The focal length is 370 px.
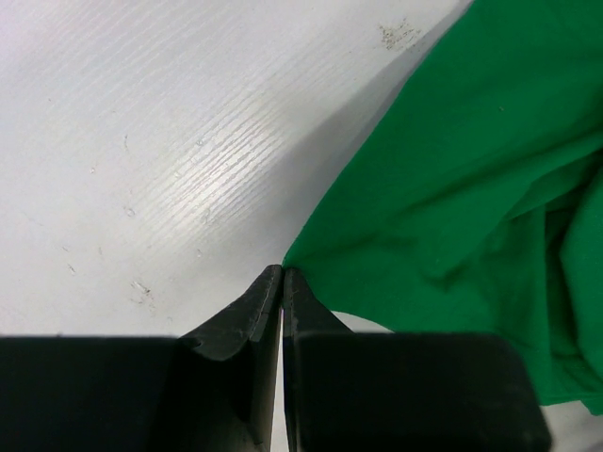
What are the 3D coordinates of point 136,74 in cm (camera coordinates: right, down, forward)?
(-8.0, -7.8, 18.1)

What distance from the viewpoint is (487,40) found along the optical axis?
17.3 centimetres

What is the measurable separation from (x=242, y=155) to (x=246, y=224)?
37 millimetres

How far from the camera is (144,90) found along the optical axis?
0.602ft

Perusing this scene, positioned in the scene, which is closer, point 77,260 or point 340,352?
point 340,352

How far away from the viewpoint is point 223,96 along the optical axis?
0.604 ft

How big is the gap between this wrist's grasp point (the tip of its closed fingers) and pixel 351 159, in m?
0.074

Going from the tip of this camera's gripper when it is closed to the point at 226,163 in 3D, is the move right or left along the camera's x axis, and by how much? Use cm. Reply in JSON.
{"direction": "left", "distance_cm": 3.2}

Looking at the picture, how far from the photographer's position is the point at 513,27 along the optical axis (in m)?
0.172

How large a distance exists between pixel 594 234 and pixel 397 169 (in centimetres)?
11.1

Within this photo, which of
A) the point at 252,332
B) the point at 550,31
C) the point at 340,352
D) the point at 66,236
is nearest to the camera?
the point at 340,352

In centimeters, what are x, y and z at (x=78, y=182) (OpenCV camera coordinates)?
(-11.8, -2.7, 19.6)

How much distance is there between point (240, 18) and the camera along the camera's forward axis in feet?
0.573

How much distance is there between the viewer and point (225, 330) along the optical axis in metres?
0.082

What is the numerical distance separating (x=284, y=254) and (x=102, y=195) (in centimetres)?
10.4

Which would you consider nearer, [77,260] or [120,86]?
[120,86]

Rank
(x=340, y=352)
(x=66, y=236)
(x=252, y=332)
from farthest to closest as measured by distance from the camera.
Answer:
(x=66, y=236), (x=252, y=332), (x=340, y=352)

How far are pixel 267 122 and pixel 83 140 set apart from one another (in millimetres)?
96

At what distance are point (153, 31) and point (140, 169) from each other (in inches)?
2.67

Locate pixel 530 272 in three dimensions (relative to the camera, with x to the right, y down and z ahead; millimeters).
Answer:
(130, 23, 204)

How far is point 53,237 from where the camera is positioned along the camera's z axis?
0.670 feet

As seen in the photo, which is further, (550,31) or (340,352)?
(550,31)

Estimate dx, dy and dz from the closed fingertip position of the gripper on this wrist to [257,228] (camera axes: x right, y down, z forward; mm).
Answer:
(-16, -19, 53)

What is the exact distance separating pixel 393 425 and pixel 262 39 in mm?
185

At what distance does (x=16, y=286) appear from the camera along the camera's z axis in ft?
0.696

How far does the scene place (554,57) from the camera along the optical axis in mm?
175

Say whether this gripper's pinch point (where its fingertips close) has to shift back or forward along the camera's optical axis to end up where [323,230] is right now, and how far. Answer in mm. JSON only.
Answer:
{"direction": "forward", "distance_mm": 39}
